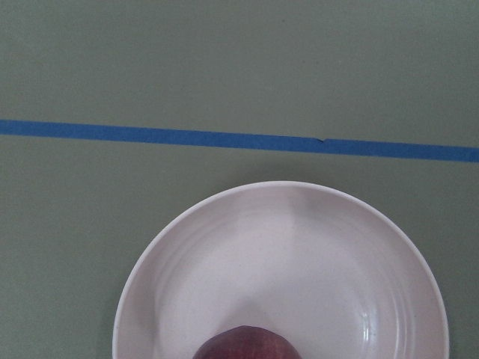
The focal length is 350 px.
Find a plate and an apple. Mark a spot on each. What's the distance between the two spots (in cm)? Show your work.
Plate: pixel (299, 255), depth ~ 23.0 cm
Apple: pixel (247, 346), depth ~ 20.5 cm
Gap across the image ~ 6.0 cm
Depth gap = 23.0 - 20.5 = 2.5 cm
Distance = sqrt(gap across the image**2 + depth gap**2) = sqrt(6.0**2 + 2.5**2) = 6.5 cm
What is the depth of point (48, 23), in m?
0.232
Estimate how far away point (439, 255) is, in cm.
23.5
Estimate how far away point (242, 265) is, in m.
0.229
